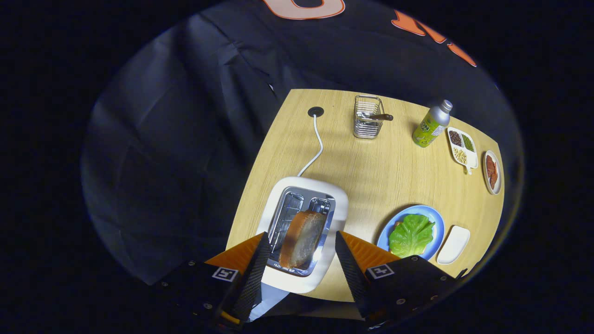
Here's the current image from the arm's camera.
<question>Tell me how far into the scene the table seen at 371,172 sits, measured from the camera. (in centimeters)</question>
<answer>37</answer>
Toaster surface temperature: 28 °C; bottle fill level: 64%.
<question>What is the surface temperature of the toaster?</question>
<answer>The toaster's surface temperature is 28 °C.</answer>
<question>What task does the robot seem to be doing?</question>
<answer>It seems to be handling a slice of bread at a toaster, perhaps to make a sandwich.</answer>
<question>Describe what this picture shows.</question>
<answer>A gripper with black and orange fingers reaches toward bread at a white toaster on a wooden table, with lettuce on a blue plate, a bottle, a wire basket and small dishes of food nearby.</answer>
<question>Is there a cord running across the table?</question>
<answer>Yes, a white one.</answer>
